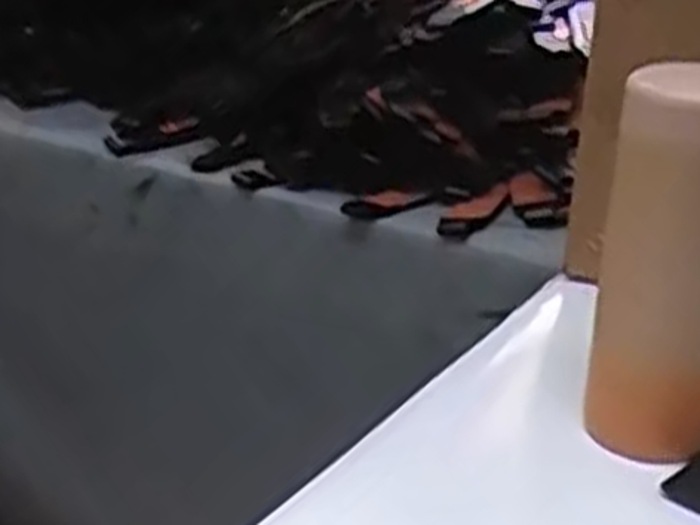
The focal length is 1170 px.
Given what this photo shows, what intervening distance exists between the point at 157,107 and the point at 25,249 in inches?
7.91

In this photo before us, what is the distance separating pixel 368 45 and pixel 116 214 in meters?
0.272

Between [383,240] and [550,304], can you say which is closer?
[550,304]

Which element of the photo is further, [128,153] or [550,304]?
[128,153]

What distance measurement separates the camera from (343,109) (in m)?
0.873

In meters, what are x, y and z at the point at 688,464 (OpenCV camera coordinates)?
(0.154, 0.092, 0.534)

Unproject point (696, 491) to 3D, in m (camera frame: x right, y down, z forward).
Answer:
(0.153, 0.101, 0.520)

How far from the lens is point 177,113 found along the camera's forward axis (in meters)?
1.000

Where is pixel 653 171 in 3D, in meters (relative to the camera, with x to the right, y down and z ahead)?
(0.129, -0.039, 0.503)

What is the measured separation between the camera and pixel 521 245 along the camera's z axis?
2.636 feet

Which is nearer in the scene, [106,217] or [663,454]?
[663,454]

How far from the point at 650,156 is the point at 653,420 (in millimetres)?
124

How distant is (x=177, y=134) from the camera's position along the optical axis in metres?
1.004

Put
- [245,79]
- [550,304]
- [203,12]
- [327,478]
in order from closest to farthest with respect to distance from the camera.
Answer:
[327,478]
[550,304]
[245,79]
[203,12]

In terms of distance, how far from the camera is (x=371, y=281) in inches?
35.07

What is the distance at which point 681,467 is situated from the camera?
534 millimetres

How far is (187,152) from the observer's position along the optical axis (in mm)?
983

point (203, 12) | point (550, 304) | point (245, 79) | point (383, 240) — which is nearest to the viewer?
point (550, 304)

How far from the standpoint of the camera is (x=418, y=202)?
0.838 m

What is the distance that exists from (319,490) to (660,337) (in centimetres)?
16.7

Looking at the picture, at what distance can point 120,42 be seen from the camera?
1.142 metres

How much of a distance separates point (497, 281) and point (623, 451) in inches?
10.85

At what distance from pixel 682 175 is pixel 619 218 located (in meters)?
0.034
